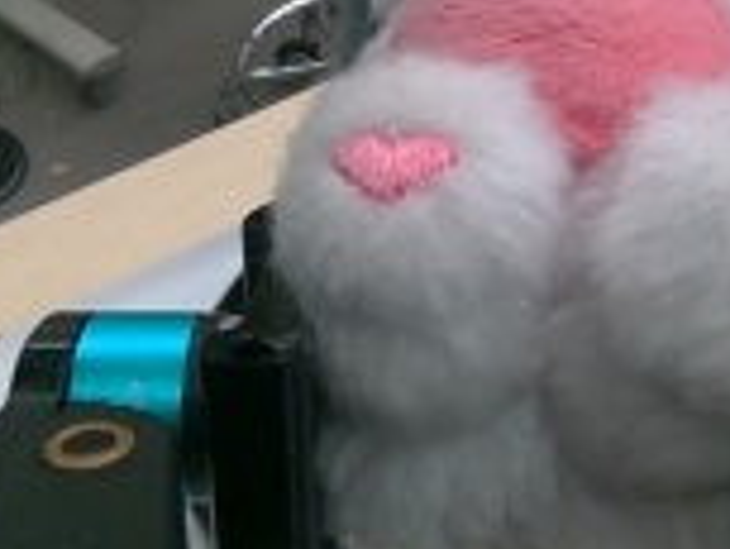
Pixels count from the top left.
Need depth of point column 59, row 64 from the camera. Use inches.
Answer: 63.6 inches
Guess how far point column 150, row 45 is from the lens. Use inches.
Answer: 67.7 inches
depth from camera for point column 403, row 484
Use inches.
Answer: 3.1 inches
